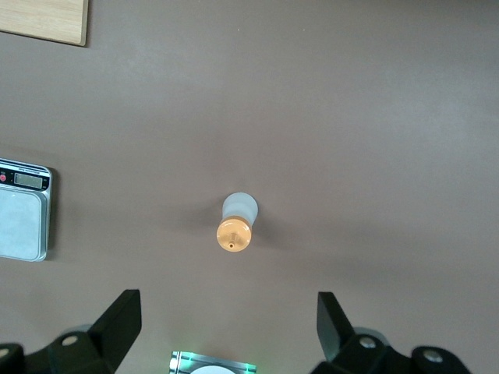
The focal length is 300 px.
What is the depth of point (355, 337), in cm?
10.6
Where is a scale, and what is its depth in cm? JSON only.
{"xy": [25, 182], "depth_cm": 59.3}
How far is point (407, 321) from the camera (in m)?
0.653
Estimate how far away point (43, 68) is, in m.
0.569
